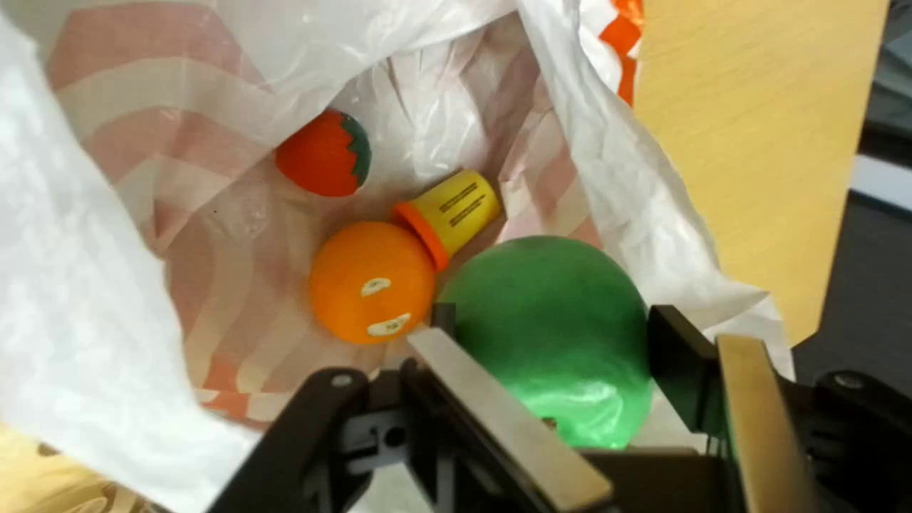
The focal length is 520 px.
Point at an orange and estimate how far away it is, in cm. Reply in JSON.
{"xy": [370, 274], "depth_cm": 30.9}
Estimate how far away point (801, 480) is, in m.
0.077
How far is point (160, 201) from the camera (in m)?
0.259
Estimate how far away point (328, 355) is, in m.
0.369
